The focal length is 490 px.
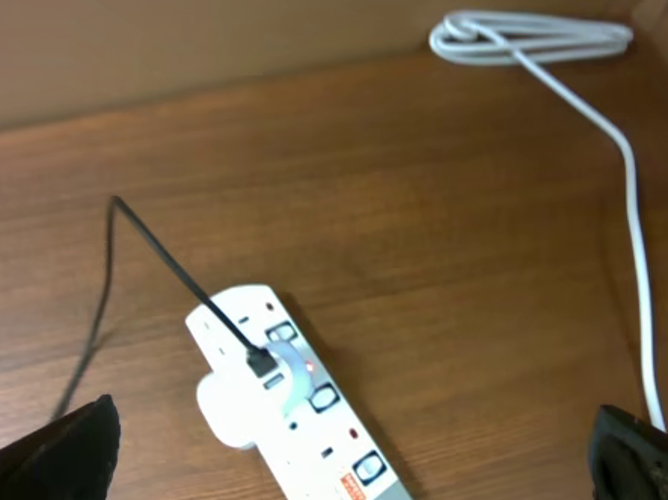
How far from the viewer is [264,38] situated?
45.3 cm

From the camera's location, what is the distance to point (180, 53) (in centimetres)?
44.4

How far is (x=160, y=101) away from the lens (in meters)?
0.479

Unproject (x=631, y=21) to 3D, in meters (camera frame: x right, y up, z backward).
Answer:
(0.329, 0.253, -0.522)

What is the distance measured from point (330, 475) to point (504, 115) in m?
0.360

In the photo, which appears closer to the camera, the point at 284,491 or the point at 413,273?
the point at 284,491

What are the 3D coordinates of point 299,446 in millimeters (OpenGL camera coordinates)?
(-22, -128, -318)

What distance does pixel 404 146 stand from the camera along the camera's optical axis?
454 mm

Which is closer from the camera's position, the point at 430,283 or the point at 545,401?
the point at 545,401

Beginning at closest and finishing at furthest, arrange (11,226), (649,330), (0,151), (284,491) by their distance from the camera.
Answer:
1. (284,491)
2. (649,330)
3. (11,226)
4. (0,151)

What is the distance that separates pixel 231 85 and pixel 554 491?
0.444 m

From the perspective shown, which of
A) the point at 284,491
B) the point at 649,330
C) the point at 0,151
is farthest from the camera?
the point at 0,151

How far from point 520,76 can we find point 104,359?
1.518 ft

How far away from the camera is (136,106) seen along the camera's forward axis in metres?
0.476

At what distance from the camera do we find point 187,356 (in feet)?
1.215

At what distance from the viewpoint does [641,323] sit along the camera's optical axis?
37.4 centimetres

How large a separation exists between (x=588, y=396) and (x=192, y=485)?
28.9cm

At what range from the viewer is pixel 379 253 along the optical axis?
0.405 meters

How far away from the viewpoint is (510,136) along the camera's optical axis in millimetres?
458

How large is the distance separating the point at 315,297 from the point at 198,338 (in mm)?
94

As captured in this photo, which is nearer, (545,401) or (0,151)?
(545,401)

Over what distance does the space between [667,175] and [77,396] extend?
530 millimetres

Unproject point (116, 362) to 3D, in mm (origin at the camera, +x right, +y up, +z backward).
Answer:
(-161, -83, -369)
